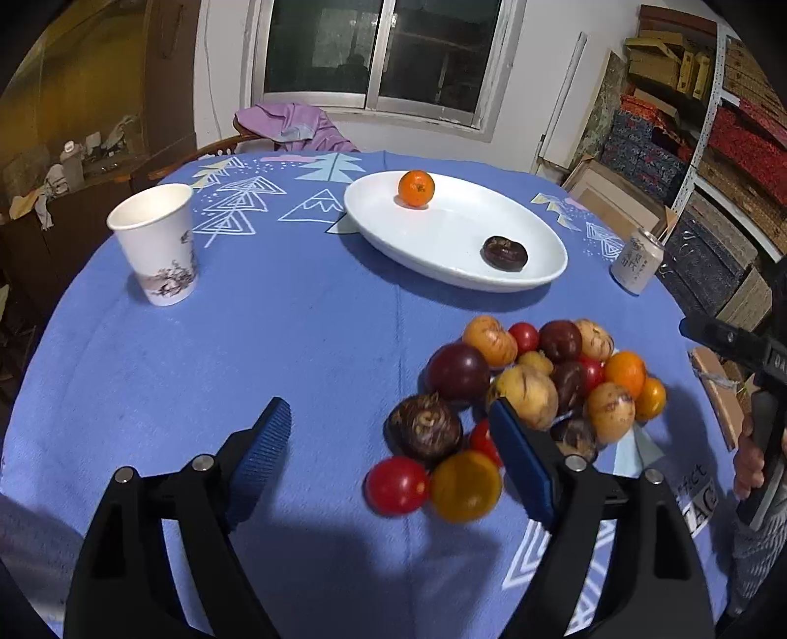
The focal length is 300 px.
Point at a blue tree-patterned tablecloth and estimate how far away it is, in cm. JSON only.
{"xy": [295, 344], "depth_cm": 20.1}
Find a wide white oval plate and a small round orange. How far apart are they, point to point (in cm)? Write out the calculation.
Wide white oval plate: at (551, 275), depth ≈ 24.3 cm
Small round orange: at (416, 188), depth ≈ 34.0 cm
Gap in the image plane ≈ 16.6 cm
Depth gap = 34.0 − 24.3 = 9.7 cm
Total distance = √(gap in the image plane² + depth gap²) = √(16.6² + 9.7²) = 19.2 cm
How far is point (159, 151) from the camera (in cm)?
70.5
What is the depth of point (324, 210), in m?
0.335
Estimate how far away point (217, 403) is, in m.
0.159
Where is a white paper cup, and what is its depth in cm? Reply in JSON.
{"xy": [156, 244], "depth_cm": 16.1}
